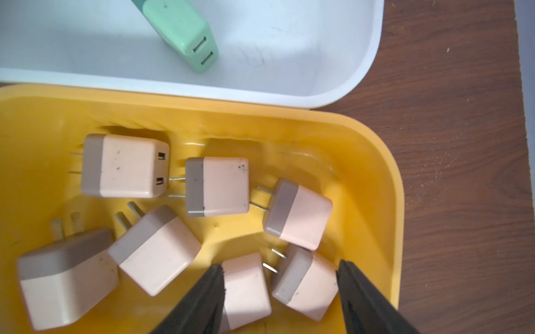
Q: If a left-to-right scan line sweeps across the photo, does it pass the gripper after or before the single mint green plug located at (x=179, y=31)?
A: After
Q: With respect to the single mint green plug located at (x=179, y=31), does a leftward slide of the gripper in the camera image move it away from it or toward it?
A: Toward it
